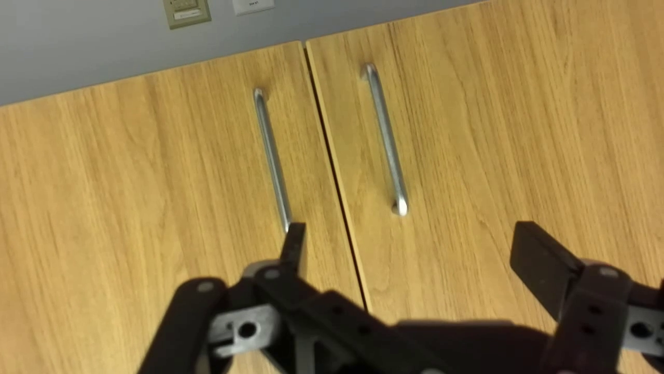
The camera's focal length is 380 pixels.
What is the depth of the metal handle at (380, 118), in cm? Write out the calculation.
Physical size ≈ 10.8 cm
Opposite edges: (368, 63), (402, 215)
Size in pixels = sqrt((402 - 368)^2 + (215 - 63)^2) = 156 px
Depth = focal length * physical size / size in pixels = 380 * 10.8 / 156 = 26.3 cm
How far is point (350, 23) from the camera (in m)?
0.652
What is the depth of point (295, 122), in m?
0.290
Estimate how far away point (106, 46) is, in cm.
64.3
